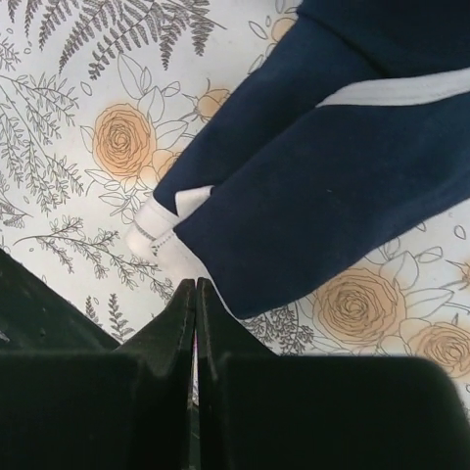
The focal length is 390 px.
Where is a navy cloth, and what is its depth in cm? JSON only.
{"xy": [318, 185], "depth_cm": 14.5}
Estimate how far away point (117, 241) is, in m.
0.226
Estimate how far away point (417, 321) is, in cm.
17.1
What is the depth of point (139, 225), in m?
0.199
